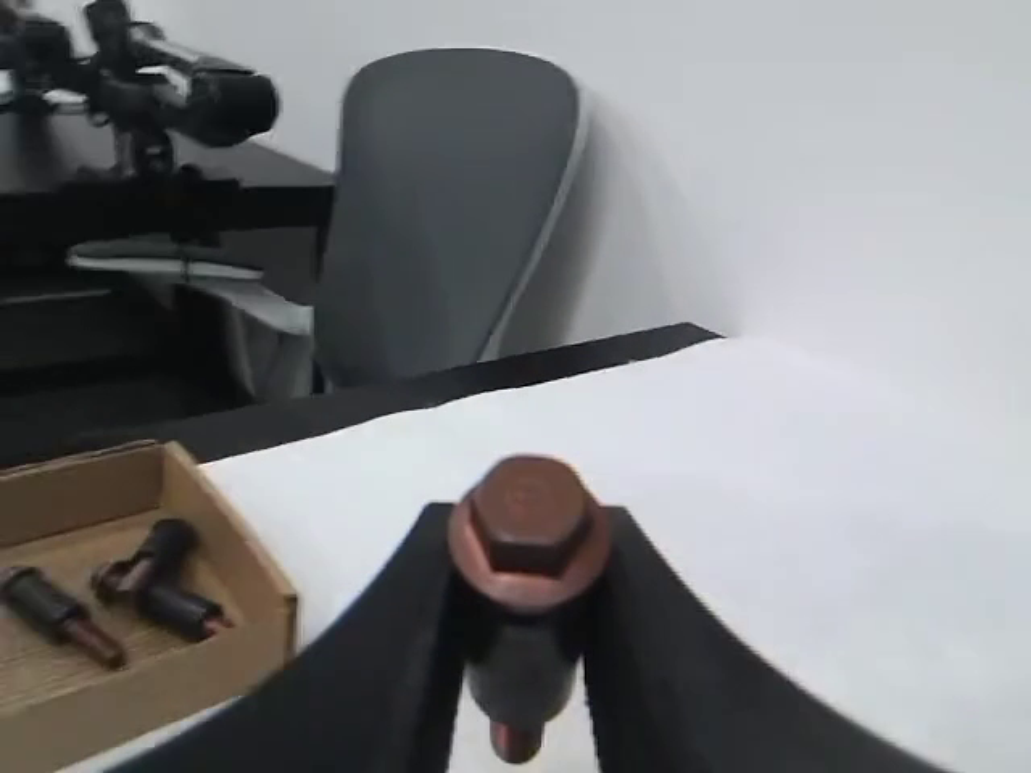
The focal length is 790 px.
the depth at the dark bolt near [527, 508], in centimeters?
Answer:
about 9.7 cm
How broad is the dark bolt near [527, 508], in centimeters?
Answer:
about 1.5 cm
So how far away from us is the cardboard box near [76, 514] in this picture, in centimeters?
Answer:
about 40.7 cm
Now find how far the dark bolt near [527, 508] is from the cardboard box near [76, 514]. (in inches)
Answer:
about 15.3 in
